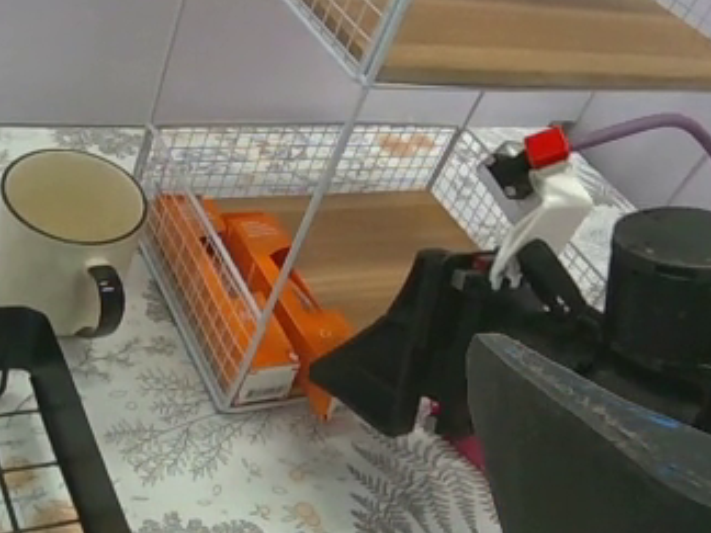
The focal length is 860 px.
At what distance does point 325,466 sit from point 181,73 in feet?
1.25

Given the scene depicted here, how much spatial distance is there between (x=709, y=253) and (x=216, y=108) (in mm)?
515

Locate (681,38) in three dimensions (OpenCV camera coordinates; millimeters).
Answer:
(203, -145, 575)

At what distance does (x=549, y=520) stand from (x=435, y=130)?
814mm

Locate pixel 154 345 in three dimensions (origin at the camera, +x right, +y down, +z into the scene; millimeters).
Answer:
(-131, 51, 550)

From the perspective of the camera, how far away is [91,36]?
0.67 m

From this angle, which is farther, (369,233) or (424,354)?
(369,233)

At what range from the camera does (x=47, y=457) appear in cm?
45.9

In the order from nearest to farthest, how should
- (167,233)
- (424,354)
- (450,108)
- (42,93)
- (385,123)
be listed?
(424,354) < (167,233) < (42,93) < (385,123) < (450,108)

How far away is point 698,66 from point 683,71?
23 mm

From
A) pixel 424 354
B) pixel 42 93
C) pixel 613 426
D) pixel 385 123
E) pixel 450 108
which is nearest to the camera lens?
pixel 613 426

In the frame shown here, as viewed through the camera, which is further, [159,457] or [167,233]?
[167,233]

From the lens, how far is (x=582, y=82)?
0.47 meters

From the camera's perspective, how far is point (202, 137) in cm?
75.5

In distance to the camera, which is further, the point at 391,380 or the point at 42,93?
the point at 42,93

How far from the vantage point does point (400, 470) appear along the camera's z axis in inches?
21.89

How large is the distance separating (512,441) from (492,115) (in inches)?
34.70

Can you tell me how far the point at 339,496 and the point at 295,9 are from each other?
281 mm

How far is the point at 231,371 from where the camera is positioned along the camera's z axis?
528mm

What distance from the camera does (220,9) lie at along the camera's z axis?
2.349 feet

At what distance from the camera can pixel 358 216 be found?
0.73 m

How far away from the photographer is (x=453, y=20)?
46.4cm

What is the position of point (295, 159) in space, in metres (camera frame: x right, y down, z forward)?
(-0.056, -0.098, 0.783)
